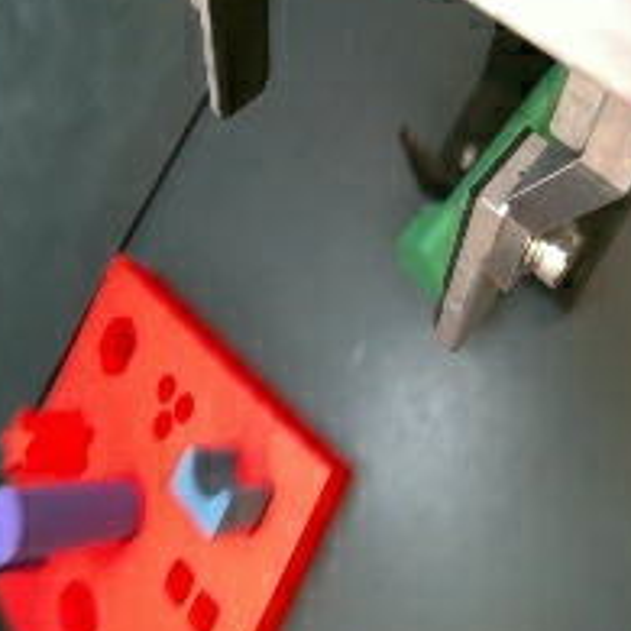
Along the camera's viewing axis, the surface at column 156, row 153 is 0.461 meters out.
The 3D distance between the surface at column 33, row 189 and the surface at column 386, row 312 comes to 0.319 meters.
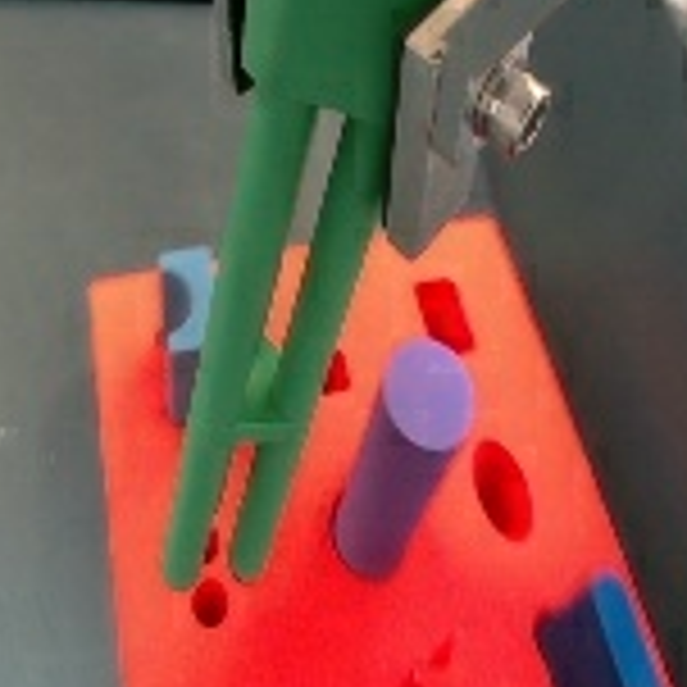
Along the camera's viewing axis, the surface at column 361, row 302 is 0.379 meters out.
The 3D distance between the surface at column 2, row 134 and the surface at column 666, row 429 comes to 0.410 meters.
